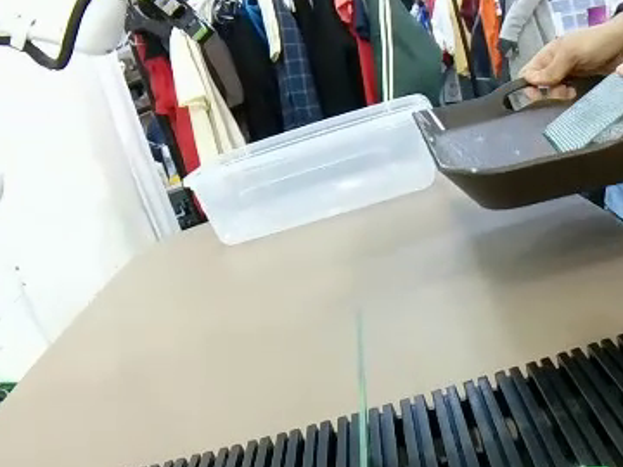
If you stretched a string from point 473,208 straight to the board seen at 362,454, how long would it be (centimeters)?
42.8 cm

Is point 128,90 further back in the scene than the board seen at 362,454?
yes

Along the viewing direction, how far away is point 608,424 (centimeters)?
21.6 cm

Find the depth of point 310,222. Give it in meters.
0.794 m

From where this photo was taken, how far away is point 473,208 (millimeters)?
633 mm

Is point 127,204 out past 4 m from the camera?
no

